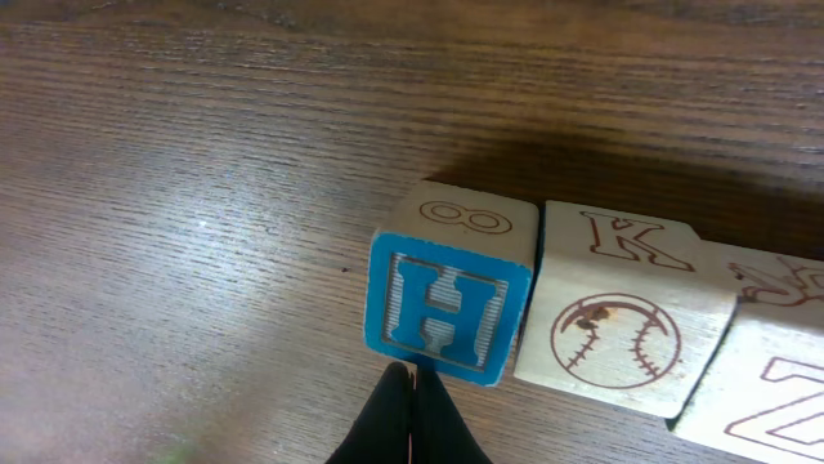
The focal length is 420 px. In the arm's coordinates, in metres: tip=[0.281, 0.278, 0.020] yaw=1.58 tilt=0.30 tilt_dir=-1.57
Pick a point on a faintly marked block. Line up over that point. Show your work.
Faintly marked block: pixel (456, 239)
Where the gripper would land: (438, 312)
Gap right in the image ≈ 0.009 m
Gap up in the image ≈ 0.038 m
Image right, in the arm's axes = (cos(yaw), sin(yaw)) = (cos(1.58), sin(1.58)) = (-0.009, 1.000)
Image up, in the arm's axes = (-sin(yaw), cos(yaw)) = (-1.000, -0.009)
Move = gap right × image right + gap up × image up = 0.009 × (-0.009, 1.000) + 0.038 × (-1.000, -0.009) = (-0.038, 0.009) m
Target = tip + move = (0.281, 0.278) + (-0.038, 0.009) = (0.243, 0.287) m
Distance to move = √((-0.038)² + 0.009²) = 0.039 m
Lined up to begin with (within 0.02 m)? 0.039 ≥ 0.02, so no
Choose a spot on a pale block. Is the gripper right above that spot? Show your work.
Pale block: pixel (753, 413)
Where the gripper would land: (438, 312)
Gap right in the image ≈ 0.063 m
Gap up in the image ≈ 0.012 m (measured parallel to the ground, though from here the point appears below the landing spot)
Image right, in the arm's axes = (cos(yaw), sin(yaw)) = (cos(1.58), sin(1.58)) = (-0.009, 1.000)
Image up, in the arm's axes = (-sin(yaw), cos(yaw)) = (-1.000, -0.009)
Move = gap right × image right + gap up × image up = 0.063 × (-0.009, 1.000) + 0.012 × (-1.000, -0.009) = (-0.013, 0.063) m
Target = tip + move = (0.281, 0.278) + (-0.013, 0.063) = (0.268, 0.341) m
Distance to move = √((-0.013)² + 0.063²) = 0.064 m
Lined up (within 0.02 m)? 0.064 ≥ 0.02, so no
